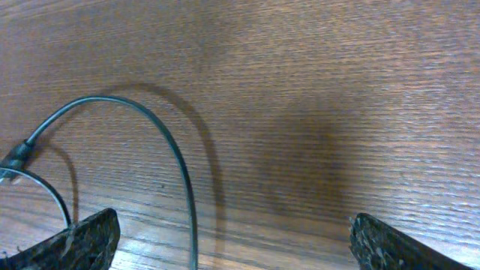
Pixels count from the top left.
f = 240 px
Prompt: The plug at <16, 160> sits on which side of the fingers, left or right?
Response: Left.

Prompt: How much does the wrist need to advance for the fingertips to be even with the plug at <16, 160>?
Response: 3.1 inches.

